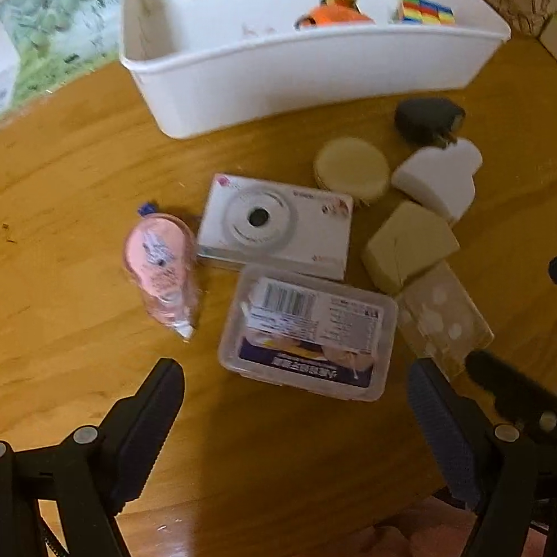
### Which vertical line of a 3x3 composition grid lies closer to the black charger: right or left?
Right

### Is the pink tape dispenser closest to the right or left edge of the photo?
Left

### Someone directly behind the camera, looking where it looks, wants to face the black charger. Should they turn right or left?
Right

